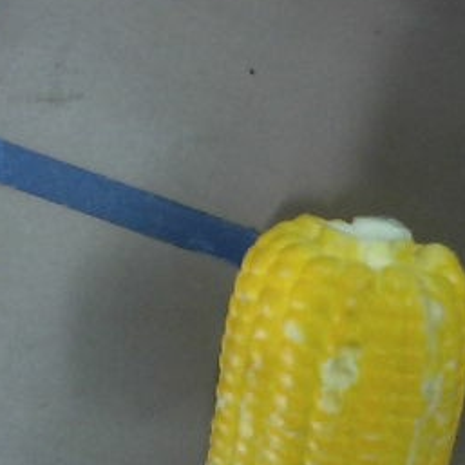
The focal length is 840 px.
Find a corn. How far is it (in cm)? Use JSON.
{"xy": [339, 436], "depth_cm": 15.8}
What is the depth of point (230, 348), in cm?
17.2
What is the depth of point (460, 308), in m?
0.163
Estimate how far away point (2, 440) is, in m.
0.213
